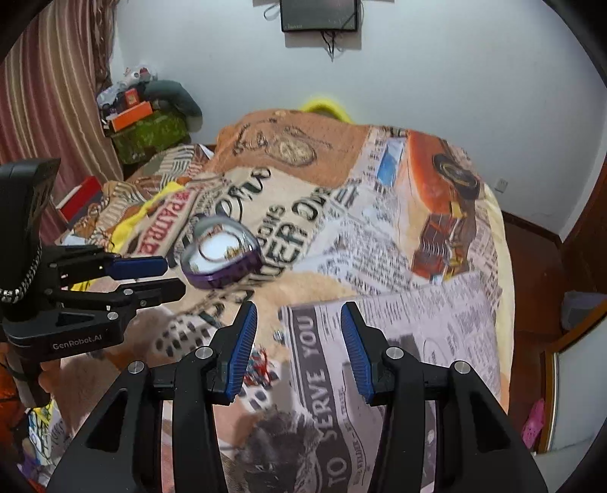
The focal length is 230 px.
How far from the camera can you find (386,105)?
104.5cm

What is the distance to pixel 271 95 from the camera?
3.923ft

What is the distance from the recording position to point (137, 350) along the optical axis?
0.563 ft

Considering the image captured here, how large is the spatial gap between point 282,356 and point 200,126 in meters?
1.810

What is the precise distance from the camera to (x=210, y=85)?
121.6 cm

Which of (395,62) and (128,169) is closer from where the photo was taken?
(395,62)

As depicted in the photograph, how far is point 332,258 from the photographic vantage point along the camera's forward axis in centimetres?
27.9

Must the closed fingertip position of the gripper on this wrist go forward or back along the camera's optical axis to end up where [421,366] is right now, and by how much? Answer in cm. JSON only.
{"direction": "back", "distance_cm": 6.3}

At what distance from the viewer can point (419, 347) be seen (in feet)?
0.719

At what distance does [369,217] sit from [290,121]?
44.4 cm

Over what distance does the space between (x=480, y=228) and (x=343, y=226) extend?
318mm

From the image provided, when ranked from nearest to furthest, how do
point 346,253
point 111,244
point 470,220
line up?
point 346,253, point 470,220, point 111,244

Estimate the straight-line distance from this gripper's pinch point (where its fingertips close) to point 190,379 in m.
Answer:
0.076

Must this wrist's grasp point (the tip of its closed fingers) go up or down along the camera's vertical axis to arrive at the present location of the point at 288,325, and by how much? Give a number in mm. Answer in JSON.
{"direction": "down", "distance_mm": 35}

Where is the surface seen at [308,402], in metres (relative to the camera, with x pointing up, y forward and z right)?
(-0.123, 0.161, 0.010)

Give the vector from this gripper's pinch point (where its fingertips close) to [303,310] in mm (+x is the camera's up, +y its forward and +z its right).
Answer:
(-23, 101, 6)

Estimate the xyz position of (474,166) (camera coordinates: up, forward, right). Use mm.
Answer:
(239, 490, 504)

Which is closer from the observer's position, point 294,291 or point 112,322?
point 112,322

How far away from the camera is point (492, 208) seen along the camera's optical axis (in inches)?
16.54

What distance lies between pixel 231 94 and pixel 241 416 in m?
1.643

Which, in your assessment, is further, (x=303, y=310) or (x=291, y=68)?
(x=291, y=68)

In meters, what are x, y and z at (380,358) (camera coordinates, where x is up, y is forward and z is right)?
(-0.039, 0.075, 0.031)

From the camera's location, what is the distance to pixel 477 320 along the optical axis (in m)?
0.235

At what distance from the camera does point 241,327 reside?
0.096m

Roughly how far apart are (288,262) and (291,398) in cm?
17.5

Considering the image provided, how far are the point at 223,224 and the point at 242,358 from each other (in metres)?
0.255

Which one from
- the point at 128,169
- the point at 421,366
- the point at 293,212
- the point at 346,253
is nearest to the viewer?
the point at 421,366
